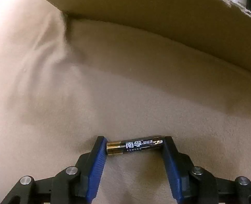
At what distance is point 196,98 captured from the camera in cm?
12.4

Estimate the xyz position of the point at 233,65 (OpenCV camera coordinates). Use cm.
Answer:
(10.2, -3.5, 12.4)

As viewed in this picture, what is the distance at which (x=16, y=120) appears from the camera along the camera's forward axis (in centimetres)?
13.2

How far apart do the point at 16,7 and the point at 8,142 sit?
0.176m

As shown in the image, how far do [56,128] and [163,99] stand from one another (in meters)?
0.093

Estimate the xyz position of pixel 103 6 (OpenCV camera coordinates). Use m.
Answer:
(-0.016, -0.066, 0.097)

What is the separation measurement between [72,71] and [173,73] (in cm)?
8.7

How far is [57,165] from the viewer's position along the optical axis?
0.408 feet

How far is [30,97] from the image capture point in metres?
0.134

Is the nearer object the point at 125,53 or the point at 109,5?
the point at 109,5

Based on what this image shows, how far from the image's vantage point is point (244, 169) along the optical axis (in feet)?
0.367

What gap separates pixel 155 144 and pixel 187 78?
60 mm

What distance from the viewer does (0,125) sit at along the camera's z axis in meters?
0.133

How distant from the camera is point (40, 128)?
129 mm

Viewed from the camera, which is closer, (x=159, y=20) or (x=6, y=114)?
(x=159, y=20)

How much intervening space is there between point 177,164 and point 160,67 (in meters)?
0.080

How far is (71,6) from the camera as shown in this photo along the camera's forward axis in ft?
0.362

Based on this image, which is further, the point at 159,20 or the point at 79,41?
the point at 79,41

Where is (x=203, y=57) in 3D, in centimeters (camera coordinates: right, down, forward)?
(7.0, -4.0, 12.7)

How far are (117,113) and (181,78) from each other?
6.0 centimetres

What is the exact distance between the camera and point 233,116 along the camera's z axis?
0.392ft
